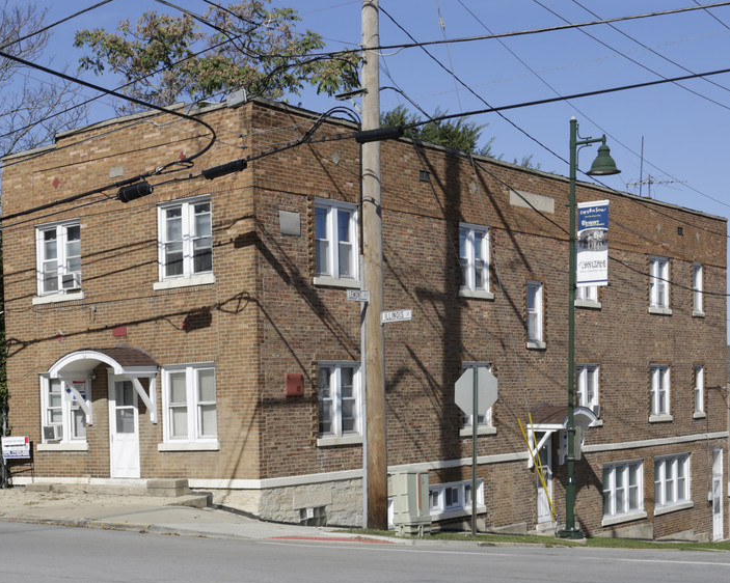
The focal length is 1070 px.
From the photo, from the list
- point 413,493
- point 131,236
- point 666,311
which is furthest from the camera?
point 666,311

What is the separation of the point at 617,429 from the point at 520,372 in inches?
193

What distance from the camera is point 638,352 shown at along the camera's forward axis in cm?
3051

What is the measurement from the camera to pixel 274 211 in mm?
20159

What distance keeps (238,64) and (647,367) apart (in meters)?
17.9

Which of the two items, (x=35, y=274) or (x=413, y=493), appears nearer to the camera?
(x=413, y=493)

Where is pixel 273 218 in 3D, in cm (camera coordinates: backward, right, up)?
(-2013, -172, 137)

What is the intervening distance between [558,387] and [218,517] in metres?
11.6

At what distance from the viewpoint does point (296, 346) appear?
20429mm

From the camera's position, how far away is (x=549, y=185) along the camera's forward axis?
27.7 meters

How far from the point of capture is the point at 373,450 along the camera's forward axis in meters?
18.0

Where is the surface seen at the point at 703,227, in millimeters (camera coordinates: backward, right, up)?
(-34211, 10738, 2025)

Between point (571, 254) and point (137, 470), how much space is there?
9755 mm

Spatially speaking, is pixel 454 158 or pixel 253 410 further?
pixel 454 158

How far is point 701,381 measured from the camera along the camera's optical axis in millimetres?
34051

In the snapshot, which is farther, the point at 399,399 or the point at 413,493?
the point at 399,399

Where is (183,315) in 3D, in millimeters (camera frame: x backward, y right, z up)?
(-20837, -3539, -475)

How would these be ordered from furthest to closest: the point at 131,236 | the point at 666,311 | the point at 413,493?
the point at 666,311
the point at 131,236
the point at 413,493

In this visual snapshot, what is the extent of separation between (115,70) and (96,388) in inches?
772

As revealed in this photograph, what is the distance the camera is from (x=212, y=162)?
20.4 meters

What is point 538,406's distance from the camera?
26.5 metres

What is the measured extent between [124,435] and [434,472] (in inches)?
262

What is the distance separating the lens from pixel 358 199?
858 inches
